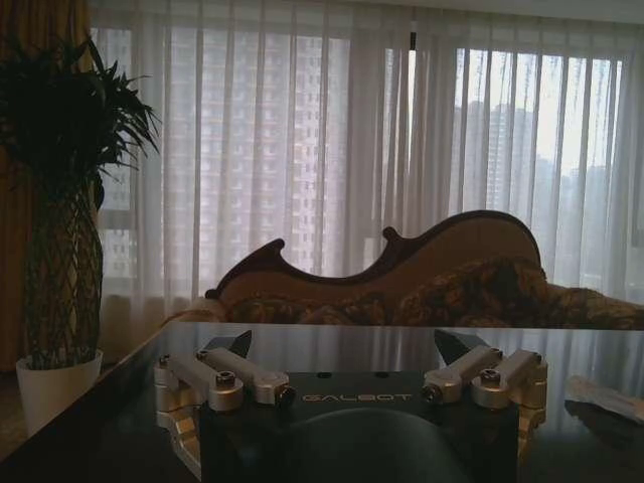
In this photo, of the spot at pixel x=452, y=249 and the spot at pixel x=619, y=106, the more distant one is the spot at pixel x=619, y=106.
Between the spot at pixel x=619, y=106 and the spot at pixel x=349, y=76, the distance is 6.1 feet.
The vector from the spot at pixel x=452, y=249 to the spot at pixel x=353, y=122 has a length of 3.5 feet.
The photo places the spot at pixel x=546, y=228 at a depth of 8.7 feet.
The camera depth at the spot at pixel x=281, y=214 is 8.2 feet.
